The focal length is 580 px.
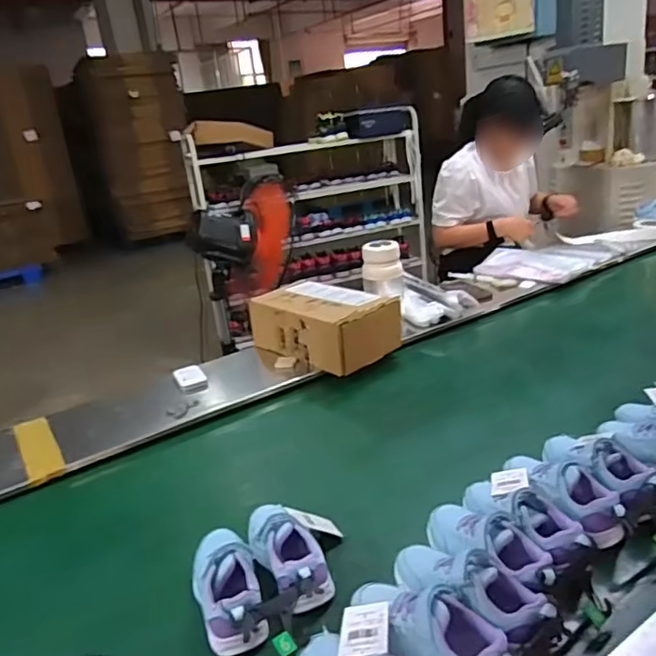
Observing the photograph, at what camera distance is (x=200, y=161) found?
8.396 ft

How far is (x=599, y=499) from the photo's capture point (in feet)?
2.369

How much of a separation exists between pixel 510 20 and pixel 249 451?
7.664 feet

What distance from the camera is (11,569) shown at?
908 millimetres

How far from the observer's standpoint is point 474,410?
3.680ft

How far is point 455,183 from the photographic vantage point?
6.039 feet

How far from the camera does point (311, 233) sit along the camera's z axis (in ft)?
9.295

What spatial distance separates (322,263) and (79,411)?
189.3 centimetres

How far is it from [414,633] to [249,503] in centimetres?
57.4

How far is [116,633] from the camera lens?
0.964 meters

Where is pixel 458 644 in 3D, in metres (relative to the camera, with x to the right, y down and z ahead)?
(0.125, 0.304, 0.560)

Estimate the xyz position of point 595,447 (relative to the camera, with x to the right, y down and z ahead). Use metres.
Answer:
(0.367, 0.165, 0.800)

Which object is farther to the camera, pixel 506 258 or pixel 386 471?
pixel 506 258

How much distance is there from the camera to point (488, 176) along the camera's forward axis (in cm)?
189.6

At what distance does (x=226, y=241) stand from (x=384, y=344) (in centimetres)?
72.8

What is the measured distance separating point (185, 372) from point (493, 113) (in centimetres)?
129.1

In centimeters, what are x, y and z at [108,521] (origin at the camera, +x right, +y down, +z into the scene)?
(-38.1, 33.4, 100.9)

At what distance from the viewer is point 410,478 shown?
3.676 feet

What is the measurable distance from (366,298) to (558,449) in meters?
0.558

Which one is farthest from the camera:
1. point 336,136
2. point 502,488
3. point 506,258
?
point 336,136

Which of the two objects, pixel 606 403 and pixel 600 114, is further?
pixel 600 114

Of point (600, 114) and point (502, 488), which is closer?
point (502, 488)

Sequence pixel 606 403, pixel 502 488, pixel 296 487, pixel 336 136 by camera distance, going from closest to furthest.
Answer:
1. pixel 502 488
2. pixel 606 403
3. pixel 296 487
4. pixel 336 136
